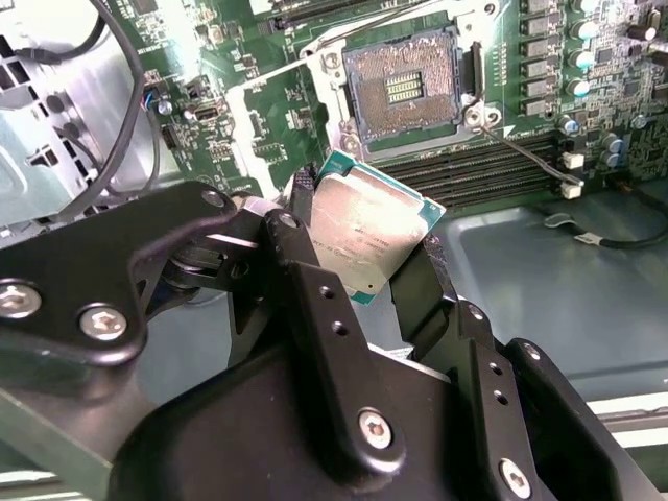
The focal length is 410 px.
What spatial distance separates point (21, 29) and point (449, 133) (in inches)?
9.57

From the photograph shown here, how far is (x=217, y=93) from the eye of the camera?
231mm

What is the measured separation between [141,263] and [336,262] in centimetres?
8.4

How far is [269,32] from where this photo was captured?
0.645 feet

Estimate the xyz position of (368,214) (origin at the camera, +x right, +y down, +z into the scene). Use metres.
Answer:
(0.012, -0.012, 0.142)

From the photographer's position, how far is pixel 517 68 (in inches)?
8.65

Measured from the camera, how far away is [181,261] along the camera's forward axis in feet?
0.336

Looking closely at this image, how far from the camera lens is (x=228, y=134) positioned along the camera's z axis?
0.802ft

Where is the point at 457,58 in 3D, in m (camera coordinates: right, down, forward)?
(0.066, -0.100, 0.216)

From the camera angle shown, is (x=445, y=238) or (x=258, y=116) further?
(x=445, y=238)

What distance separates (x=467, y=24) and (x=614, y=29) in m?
0.077

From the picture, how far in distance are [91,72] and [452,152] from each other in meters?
0.217

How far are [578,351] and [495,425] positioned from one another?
0.423ft

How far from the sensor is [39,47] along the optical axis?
0.746 ft

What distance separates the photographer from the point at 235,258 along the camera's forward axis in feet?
0.354

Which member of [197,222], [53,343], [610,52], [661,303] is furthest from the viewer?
[610,52]

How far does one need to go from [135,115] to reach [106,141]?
0.072m

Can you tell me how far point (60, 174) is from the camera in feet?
0.565

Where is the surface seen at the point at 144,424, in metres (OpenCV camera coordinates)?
(-0.027, 0.026, 0.059)

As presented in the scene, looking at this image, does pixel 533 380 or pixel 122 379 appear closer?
pixel 122 379

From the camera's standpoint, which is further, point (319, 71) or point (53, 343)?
point (319, 71)

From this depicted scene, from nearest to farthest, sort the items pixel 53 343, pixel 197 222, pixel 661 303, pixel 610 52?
pixel 53 343 < pixel 197 222 < pixel 661 303 < pixel 610 52

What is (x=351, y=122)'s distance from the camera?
0.235 m
